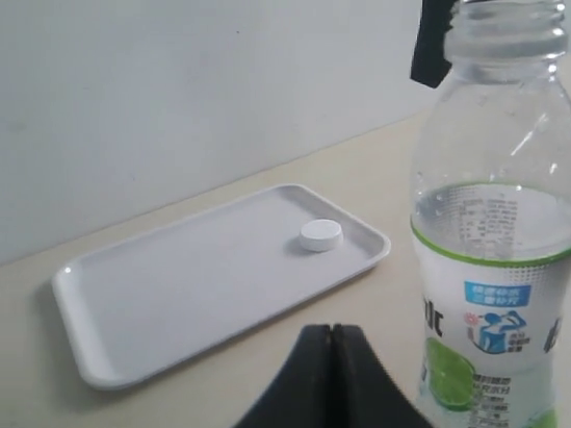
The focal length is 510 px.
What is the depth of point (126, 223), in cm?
55.6
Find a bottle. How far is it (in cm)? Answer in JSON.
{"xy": [502, 171], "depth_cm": 17.6}
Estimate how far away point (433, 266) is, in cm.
20.2
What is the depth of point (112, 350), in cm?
37.5
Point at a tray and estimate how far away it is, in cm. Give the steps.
Pixel: (149, 301)
Edges: (68, 334), (368, 225)
Apparent size = √((368 - 68)² + (334 - 225)²) = 319 px
True size ≈ 26.2 cm
Depth = focal length × true size / apparent size = 510 × 26.2 / 319 = 41.9 cm
